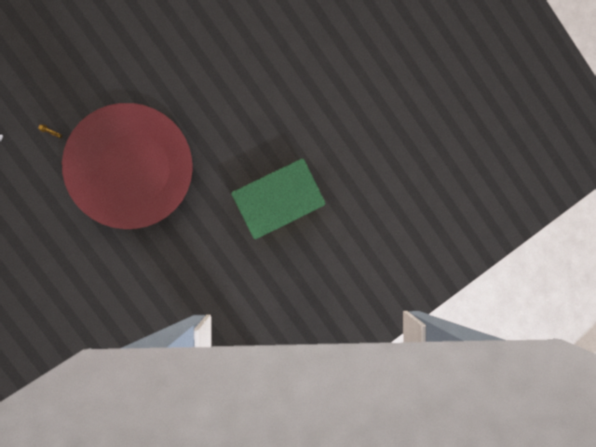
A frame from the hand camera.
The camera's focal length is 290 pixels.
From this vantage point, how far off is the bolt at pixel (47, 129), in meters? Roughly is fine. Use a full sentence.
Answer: The bolt at pixel (47, 129) lies at roughly 0.41 meters from the camera.
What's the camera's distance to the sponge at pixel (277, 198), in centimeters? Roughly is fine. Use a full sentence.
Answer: The z-distance from the camera to the sponge at pixel (277, 198) is 40 centimeters.
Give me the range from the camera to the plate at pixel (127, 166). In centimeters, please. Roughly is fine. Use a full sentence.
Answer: The range from the camera to the plate at pixel (127, 166) is 42 centimeters.
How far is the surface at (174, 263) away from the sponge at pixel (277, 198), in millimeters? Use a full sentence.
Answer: The distance of the surface at (174, 263) from the sponge at pixel (277, 198) is about 184 millimeters.
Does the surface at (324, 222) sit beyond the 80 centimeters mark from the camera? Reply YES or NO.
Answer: NO
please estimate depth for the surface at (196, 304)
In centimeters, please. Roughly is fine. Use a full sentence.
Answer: From where the picture was taken, the surface at (196, 304) is about 43 centimeters away.
